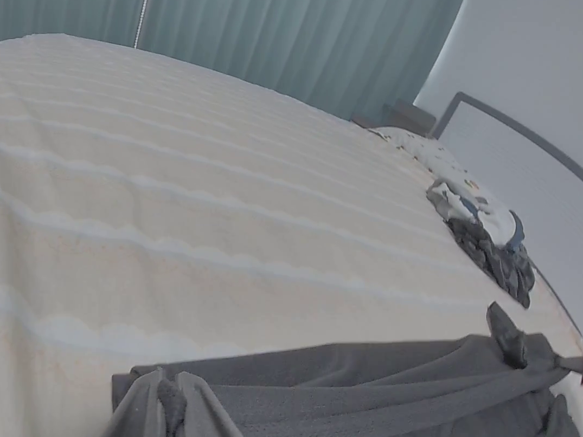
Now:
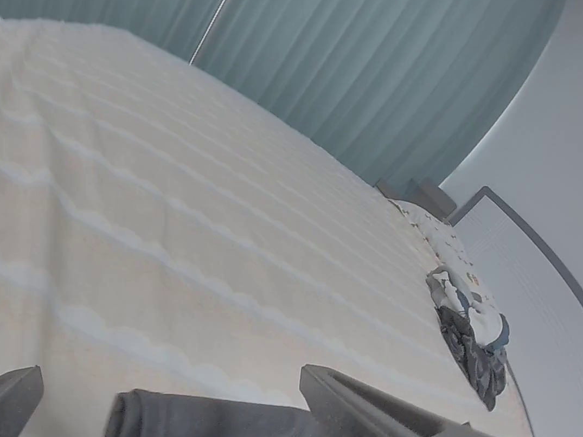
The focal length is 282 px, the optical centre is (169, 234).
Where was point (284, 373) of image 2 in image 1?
[307, 327]
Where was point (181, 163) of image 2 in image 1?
[141, 140]
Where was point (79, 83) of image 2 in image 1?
[20, 92]
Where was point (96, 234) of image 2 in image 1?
[60, 234]
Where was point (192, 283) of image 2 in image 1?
[179, 258]
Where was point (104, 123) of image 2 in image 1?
[52, 122]
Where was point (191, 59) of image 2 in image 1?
[134, 44]
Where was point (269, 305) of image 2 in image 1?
[271, 260]
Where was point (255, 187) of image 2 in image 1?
[226, 146]
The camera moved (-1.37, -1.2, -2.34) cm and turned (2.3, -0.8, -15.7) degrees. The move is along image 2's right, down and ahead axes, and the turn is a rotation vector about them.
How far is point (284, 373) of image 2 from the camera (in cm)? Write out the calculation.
In image 1: (307, 327)
Lens distortion: too large to triangulate
Depth by eye ≈ 19.2 cm
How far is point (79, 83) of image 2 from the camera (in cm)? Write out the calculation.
In image 1: (20, 92)
Lens distortion: too large to triangulate
Depth by eye ≈ 39.3 cm
